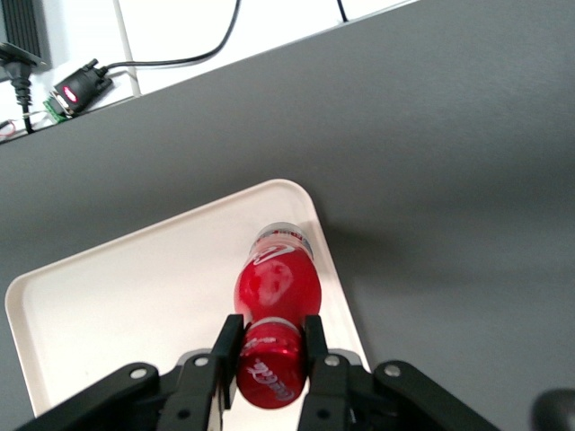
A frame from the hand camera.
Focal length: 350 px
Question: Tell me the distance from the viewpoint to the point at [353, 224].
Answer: 12.8 inches

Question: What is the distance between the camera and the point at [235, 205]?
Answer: 13.6 inches

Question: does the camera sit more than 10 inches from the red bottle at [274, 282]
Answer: nope

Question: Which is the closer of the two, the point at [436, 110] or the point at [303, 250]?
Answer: the point at [303, 250]

